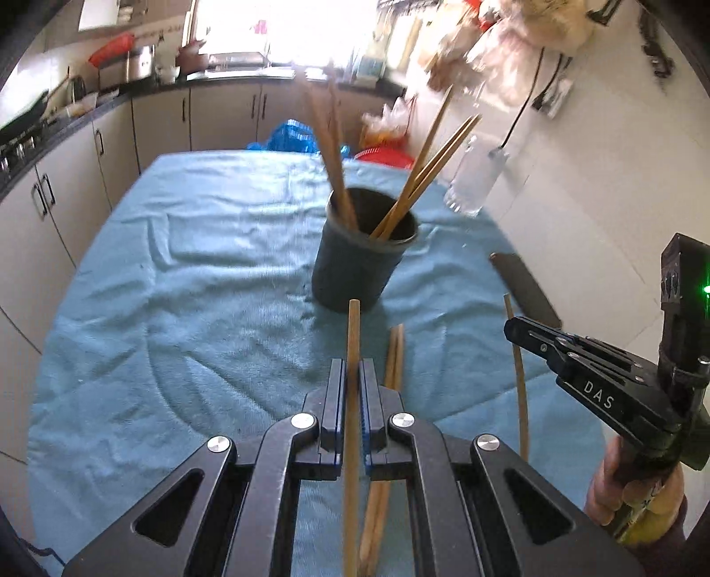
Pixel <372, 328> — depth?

Its depth is about 0.270 m.

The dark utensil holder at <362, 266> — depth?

Its depth is about 0.222 m.

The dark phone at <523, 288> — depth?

Its depth is about 0.377 m.

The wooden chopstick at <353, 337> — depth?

Its depth is about 0.136 m.

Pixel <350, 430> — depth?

Its depth is about 0.116 m.

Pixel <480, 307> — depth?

Its depth is about 0.331 m.

